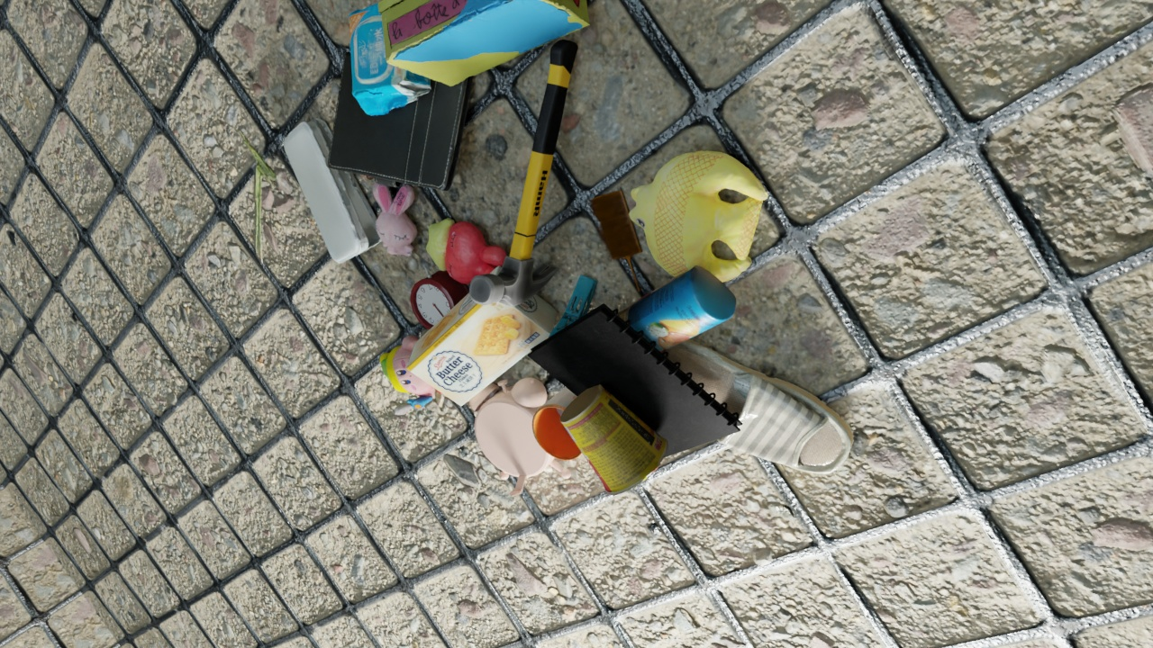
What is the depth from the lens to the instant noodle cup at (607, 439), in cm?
102.7
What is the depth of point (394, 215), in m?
1.165
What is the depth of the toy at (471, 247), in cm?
114.7
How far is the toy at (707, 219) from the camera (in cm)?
95.5
